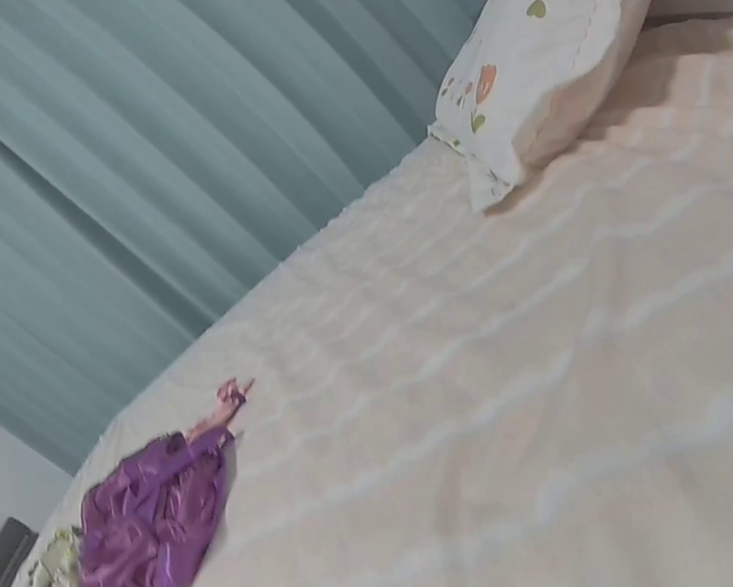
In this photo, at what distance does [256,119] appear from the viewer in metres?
1.457

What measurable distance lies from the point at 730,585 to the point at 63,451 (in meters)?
2.976

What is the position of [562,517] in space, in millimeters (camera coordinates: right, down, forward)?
(81, 85, 153)

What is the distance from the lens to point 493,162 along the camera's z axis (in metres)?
0.468

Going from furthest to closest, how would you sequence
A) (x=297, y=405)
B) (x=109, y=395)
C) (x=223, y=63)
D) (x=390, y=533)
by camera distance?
1. (x=109, y=395)
2. (x=223, y=63)
3. (x=297, y=405)
4. (x=390, y=533)

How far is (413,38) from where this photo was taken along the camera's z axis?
4.414ft

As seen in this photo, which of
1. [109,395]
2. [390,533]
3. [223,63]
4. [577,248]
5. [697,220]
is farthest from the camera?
[109,395]

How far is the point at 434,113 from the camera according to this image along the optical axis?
1.441 metres

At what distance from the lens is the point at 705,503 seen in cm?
11.9

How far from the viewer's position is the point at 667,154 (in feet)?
1.035

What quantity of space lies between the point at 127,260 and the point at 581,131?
5.658ft

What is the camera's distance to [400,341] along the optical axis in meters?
0.374

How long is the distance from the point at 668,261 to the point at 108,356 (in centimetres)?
216.6

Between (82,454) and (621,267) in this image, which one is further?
(82,454)

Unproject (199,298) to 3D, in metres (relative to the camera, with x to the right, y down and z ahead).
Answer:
(-0.672, -0.001, 1.756)

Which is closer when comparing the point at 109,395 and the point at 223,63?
the point at 223,63

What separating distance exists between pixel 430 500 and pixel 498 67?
451mm

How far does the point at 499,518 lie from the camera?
0.174 meters

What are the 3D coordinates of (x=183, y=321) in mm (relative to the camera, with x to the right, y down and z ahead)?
(-769, 91, 1800)

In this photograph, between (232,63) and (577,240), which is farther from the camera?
(232,63)

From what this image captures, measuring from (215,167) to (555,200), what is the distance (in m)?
1.380

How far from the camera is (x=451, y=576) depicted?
6.44 inches

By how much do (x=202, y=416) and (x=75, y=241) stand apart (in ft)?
4.518
